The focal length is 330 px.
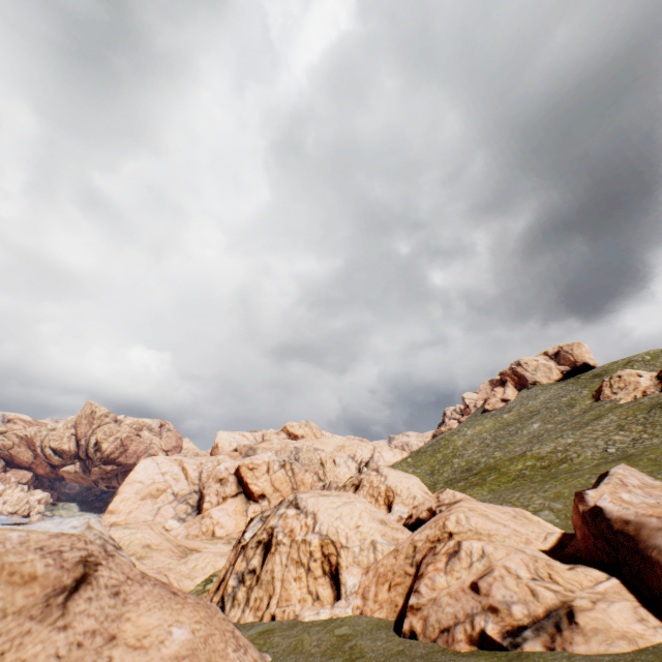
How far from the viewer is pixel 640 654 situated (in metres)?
5.84

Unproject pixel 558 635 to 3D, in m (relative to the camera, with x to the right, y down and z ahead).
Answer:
(5.05, 6.78, 7.37)

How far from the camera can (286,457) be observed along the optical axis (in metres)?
72.7

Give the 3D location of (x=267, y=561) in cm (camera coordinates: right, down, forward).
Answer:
(-359, 1299, 1869)

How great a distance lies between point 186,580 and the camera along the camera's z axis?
23.0 m

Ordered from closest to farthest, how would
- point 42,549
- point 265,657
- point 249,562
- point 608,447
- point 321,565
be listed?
point 42,549 < point 265,657 < point 321,565 < point 249,562 < point 608,447

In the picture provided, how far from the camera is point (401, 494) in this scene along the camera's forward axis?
1224 inches

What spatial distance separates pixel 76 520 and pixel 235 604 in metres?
10.7

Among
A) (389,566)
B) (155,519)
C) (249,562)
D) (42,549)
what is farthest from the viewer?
(155,519)

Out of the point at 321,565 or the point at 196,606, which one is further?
the point at 321,565

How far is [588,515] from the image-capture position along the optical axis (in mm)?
10742

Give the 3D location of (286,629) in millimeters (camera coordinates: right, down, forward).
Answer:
(-1891, 12544, 13914)

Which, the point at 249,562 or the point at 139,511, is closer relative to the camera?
the point at 249,562

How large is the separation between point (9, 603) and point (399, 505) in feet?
91.4

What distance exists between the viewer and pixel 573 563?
10734mm

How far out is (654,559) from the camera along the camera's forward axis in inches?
307

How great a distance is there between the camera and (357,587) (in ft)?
49.7

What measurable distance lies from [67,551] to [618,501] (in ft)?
55.6

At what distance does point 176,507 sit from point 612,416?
8483cm

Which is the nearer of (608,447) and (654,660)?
(654,660)

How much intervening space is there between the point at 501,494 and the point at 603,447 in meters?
21.3

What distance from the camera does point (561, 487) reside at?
1061 inches

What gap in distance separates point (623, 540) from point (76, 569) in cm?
1449
